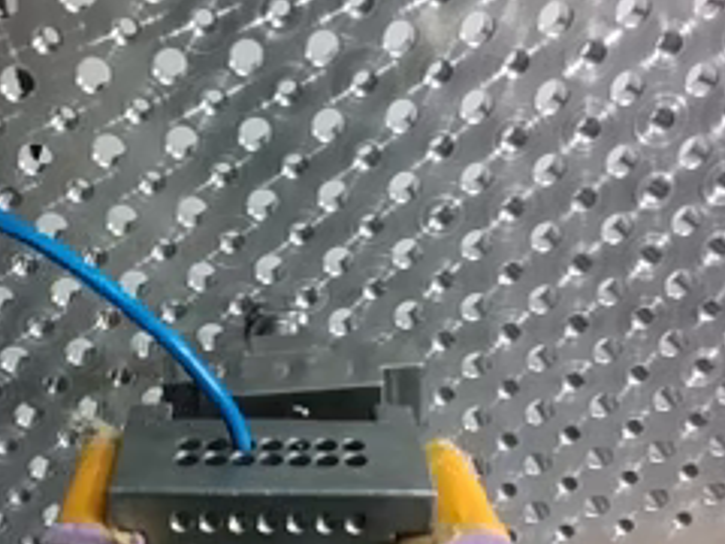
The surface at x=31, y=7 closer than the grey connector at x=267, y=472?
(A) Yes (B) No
B
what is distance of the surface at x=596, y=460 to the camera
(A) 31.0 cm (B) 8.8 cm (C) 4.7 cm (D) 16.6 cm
A
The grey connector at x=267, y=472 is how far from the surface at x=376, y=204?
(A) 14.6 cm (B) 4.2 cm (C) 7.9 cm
A
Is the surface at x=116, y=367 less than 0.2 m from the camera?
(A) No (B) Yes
A
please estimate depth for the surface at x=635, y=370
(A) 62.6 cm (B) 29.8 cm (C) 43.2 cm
B
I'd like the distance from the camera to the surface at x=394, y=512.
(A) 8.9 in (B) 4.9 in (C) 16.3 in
B
